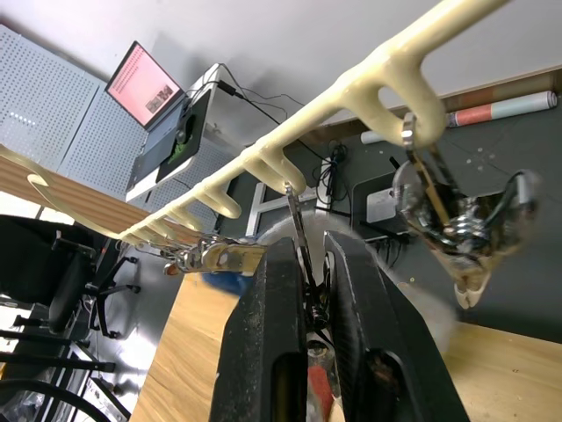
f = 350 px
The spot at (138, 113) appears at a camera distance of one hundred forty centimetres.
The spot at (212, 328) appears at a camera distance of fifty-three centimetres.
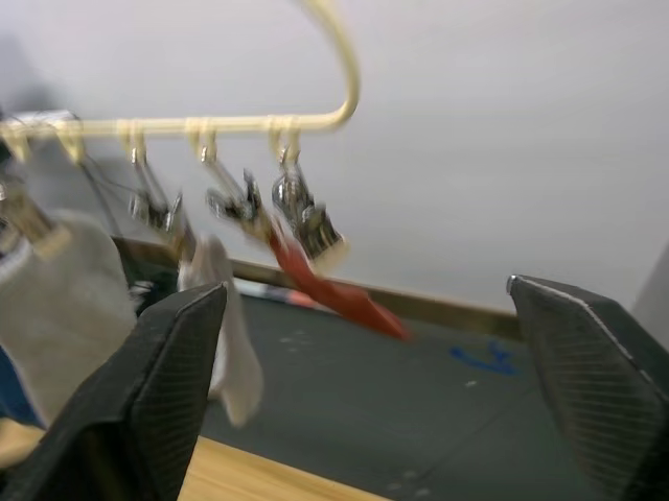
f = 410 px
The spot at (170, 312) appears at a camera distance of eight centimetres.
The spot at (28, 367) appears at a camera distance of twenty-six centimetres.
